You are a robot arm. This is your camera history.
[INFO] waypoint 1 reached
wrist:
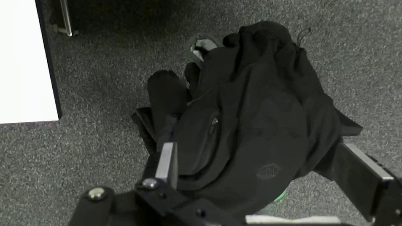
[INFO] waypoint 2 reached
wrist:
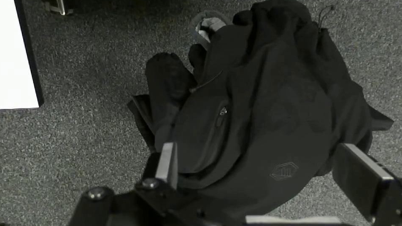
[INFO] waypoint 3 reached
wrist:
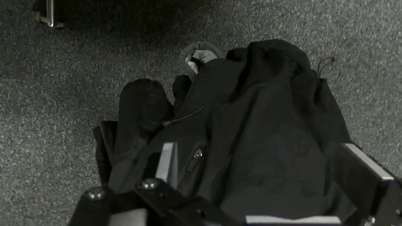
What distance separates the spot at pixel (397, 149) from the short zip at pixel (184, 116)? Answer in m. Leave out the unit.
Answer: 1.38
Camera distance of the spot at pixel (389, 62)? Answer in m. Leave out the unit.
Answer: 1.27
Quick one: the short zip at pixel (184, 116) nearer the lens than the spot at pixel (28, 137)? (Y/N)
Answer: Y
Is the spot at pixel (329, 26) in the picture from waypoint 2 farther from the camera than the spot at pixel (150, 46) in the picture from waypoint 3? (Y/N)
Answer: Y
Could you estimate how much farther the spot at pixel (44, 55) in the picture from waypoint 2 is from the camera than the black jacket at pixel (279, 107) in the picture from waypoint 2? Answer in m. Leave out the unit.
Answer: 0.66
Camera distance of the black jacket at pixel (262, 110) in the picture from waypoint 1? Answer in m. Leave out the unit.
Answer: 0.57
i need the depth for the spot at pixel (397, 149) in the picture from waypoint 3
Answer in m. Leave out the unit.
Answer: 1.41
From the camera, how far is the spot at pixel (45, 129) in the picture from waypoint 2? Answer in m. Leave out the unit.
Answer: 1.26
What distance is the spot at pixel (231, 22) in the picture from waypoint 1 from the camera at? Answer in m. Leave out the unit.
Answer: 1.29
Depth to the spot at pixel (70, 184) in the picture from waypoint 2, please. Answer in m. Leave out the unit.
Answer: 1.39
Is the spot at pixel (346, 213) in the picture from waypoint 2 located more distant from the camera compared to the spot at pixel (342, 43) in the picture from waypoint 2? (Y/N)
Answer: Y
